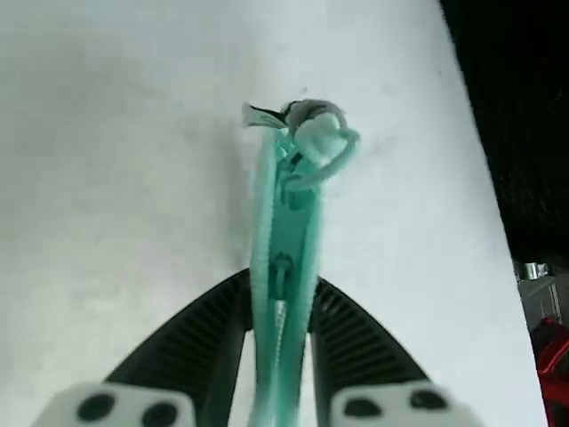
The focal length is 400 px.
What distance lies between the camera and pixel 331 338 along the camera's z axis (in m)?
0.101

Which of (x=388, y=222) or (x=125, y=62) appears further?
(x=388, y=222)

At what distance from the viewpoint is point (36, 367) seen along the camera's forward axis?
10.20 inches

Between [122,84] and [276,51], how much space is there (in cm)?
12.5

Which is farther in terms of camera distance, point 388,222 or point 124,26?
point 388,222

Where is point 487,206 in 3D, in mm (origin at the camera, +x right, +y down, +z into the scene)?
(208, -8, 432)

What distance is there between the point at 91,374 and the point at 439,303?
0.314 metres

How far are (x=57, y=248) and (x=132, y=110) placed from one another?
106 millimetres

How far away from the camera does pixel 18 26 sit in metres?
0.255

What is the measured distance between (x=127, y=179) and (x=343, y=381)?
24.0 centimetres

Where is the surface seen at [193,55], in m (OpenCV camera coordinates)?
(-0.075, -0.119, 0.303)

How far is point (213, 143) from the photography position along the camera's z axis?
307 mm

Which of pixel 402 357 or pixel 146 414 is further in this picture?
pixel 402 357

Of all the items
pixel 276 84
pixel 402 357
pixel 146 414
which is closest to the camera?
pixel 146 414

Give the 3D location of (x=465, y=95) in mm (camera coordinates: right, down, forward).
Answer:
(179, -123, 419)

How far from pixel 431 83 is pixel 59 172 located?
1.106ft

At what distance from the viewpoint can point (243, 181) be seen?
0.317m

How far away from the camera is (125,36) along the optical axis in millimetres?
283

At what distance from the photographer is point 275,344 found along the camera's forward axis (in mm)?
123

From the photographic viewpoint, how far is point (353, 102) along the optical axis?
1.186ft

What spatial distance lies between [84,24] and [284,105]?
0.500 feet

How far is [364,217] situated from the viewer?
36.6 cm

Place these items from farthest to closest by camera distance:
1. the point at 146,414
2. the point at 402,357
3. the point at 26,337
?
the point at 26,337
the point at 402,357
the point at 146,414
